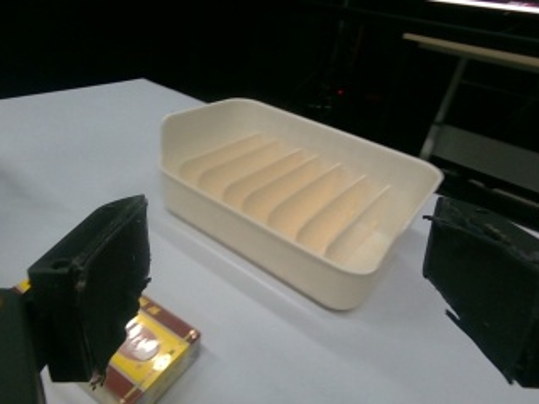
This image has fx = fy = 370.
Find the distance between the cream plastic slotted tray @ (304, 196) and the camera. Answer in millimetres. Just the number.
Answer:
324
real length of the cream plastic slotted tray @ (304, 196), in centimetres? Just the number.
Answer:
24.8
